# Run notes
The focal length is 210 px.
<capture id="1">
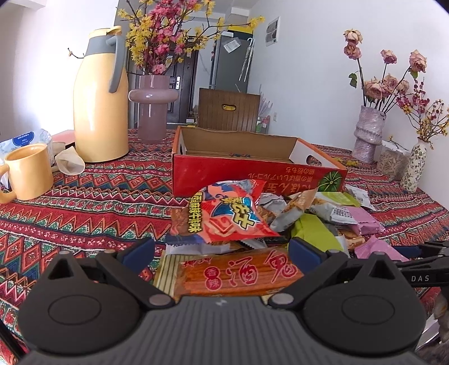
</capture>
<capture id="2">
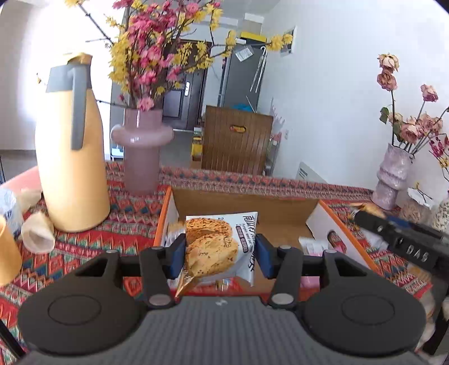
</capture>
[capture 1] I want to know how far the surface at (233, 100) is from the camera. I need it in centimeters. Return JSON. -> {"value_cm": 127.1}
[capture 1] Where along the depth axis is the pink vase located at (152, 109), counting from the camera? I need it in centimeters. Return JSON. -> {"value_cm": 54.0}
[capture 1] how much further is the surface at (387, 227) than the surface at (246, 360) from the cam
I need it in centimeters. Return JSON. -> {"value_cm": 27.4}
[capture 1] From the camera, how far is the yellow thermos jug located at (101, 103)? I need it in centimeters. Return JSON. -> {"value_cm": 36.1}
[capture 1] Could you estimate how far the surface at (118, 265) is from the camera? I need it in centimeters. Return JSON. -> {"value_cm": 7.8}
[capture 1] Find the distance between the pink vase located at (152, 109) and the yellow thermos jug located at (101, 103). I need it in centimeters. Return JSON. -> {"value_cm": 19.3}
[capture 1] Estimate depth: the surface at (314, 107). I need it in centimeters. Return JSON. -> {"value_cm": 135.9}
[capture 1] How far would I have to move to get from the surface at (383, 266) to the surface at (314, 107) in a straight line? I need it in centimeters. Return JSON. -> {"value_cm": 155.6}
